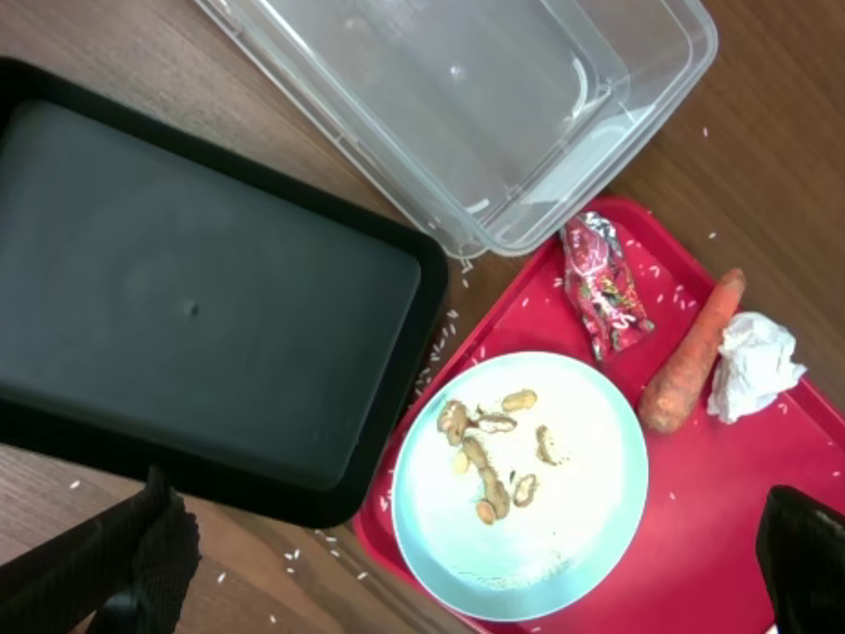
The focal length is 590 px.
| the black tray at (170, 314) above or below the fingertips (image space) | above |
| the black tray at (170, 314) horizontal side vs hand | left |
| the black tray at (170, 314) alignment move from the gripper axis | 18 cm left; 9 cm down |
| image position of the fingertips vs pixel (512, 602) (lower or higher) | higher |
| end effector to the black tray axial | 24 cm |
